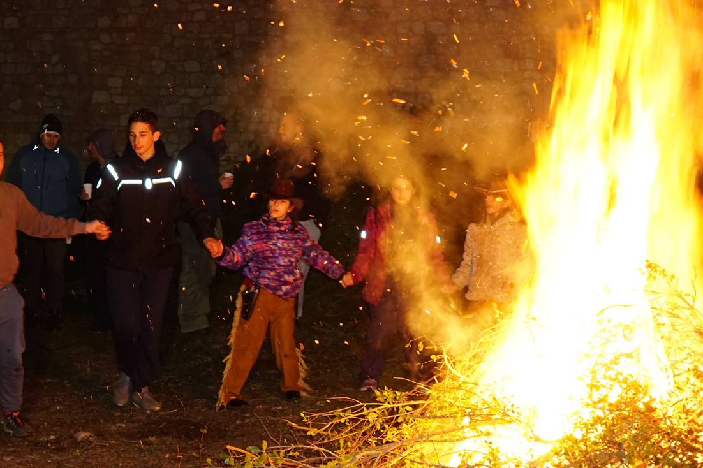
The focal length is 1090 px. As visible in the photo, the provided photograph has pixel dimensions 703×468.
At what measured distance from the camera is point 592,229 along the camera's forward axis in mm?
5809

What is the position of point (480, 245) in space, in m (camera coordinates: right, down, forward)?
(0.97, 0.09, 8.27)

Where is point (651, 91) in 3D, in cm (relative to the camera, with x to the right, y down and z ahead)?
(169, -80, 630)

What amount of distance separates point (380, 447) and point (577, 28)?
13461mm

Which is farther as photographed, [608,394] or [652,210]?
[652,210]

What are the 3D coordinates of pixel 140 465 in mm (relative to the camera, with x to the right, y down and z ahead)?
(-1312, 1440, 6669)

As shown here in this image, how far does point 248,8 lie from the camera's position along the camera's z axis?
17783 millimetres

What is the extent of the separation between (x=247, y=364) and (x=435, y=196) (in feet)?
23.7

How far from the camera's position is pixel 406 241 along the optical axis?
853 centimetres

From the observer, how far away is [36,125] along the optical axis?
1931cm

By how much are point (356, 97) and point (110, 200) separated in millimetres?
9844

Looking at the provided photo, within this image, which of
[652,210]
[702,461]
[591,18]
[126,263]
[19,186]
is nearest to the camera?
[702,461]

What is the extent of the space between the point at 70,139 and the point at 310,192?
995 centimetres

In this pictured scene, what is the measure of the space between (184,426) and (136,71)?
1191cm

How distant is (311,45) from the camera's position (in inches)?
691

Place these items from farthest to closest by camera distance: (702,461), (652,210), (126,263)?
(126,263), (652,210), (702,461)

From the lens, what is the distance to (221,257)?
8.12 meters

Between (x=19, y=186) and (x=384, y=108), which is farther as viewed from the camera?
(x=384, y=108)

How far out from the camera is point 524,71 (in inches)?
671

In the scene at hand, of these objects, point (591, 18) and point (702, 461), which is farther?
point (591, 18)

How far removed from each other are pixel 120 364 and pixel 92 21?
11.9 m

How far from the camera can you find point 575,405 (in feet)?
15.8

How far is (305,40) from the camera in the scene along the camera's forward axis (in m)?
17.6
